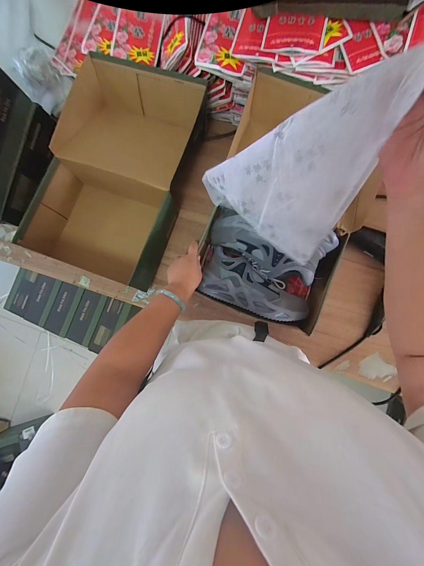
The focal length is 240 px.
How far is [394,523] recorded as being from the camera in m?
0.143

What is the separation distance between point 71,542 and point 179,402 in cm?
10.5

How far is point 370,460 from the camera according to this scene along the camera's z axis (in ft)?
0.559

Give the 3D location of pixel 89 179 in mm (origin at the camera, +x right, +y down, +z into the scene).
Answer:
(-344, -291, 670)

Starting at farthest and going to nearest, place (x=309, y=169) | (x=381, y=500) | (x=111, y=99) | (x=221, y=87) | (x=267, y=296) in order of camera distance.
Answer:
(x=111, y=99) > (x=221, y=87) > (x=267, y=296) > (x=309, y=169) > (x=381, y=500)

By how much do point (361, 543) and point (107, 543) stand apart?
0.149 meters

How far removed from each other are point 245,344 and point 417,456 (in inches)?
7.63

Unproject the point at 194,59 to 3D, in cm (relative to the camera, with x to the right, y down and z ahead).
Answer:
(-4.1, -52.0, 55.4)

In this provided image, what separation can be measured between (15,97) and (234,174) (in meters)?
0.621

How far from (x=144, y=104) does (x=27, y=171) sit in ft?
1.222

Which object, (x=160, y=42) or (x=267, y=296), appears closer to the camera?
(x=267, y=296)

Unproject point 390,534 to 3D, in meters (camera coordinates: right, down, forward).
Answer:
(0.104, 0.146, 0.139)

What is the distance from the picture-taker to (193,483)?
163mm

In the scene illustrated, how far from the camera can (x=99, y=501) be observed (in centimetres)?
16.1

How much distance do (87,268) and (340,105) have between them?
703 mm

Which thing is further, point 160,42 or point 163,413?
point 160,42

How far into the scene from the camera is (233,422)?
0.198 m

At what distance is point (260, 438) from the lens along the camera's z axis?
18.6 centimetres

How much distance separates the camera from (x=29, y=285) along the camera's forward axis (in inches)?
49.94

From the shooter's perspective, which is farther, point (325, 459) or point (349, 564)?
point (325, 459)

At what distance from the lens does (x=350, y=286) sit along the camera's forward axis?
618 millimetres

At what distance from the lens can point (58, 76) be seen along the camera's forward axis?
0.718 metres

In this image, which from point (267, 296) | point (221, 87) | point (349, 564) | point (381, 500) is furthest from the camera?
point (221, 87)
